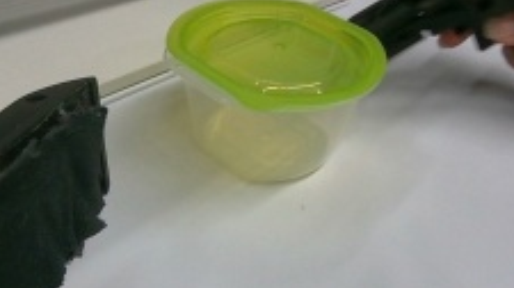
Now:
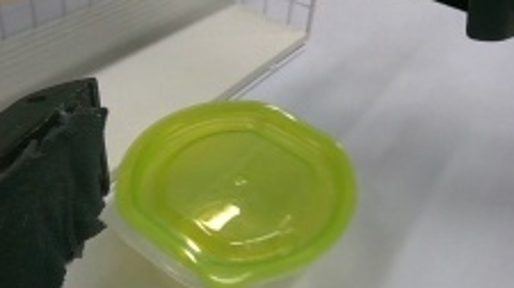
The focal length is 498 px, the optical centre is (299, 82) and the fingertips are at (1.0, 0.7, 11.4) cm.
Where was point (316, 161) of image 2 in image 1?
[349, 45]
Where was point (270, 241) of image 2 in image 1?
[303, 89]
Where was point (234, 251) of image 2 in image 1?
[271, 90]
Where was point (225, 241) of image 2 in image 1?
[263, 84]
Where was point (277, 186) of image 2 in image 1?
[312, 59]
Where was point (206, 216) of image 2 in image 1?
[247, 68]
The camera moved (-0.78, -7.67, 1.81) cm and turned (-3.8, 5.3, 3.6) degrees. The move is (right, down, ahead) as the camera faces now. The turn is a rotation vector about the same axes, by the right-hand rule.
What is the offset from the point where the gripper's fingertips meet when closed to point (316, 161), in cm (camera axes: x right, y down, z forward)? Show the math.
Match in image 1: (349, 45)
Lens distortion: small
Corrected for the turn = (349, 45) rotated by (3.8, -5.3, -3.6) degrees = (300, 10)
Shift in y = 10 − 161 = -151 px
Pixels from centre = 10 − 82 = -72 px
Depth = (focal length × move down − pixels from centre × move ahead) / shift = (498 × (-7.67) − (-72) × 1.81) / (-151) = (-3819.66 − (-130.32)) / (-151) = -3689.34 / (-151) = 24.4 cm
Right of the camera = (x − centre x) × depth / focal length = (316 − 299) × 24.4 / 498 = 0.8 cm
Down from the camera = (y − centre y) × depth / focal length = (161 − 82) × 24.4 / 498 = 3.9 cm
Offset = (right, down, depth) − fingertips = (0.8, 3.9, 24.4) − (1.0, 0.7, 11.4) = (-0.2, 3.2, 13.0) cm
Is that point where the fingertips would close? no
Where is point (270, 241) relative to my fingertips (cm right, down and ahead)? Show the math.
Match in image 1: (303, 89)
Lens distortion: small
Corrected for the turn = (303, 89) rotated by (3.8, -5.3, -3.6) degrees = (256, 57)
Shift in y = 57 − 241 = -184 px
Pixels from centre = 57 − 82 = -25 px
Depth = (focal length × move down − pixels from centre × move ahead) / shift = (498 × (-7.67) − (-25) × 1.81) / (-184) = (-3819.66 − (-45.25)) / (-184) = -3774.41 / (-184) = 20.5 cm
Right of the camera = (x − centre x) × depth / focal length = (270 − 299) × 20.5 / 498 = -1.2 cm
Down from the camera = (y − centre y) × depth / focal length = (241 − 82) × 20.5 / 498 = 6.5 cm
Offset = (right, down, depth) − fingertips = (-1.2, 6.5, 20.5) − (1.0, 0.7, 11.4) = (-2.2, 5.8, 9.1) cm
Is that point where the fingertips would close? no
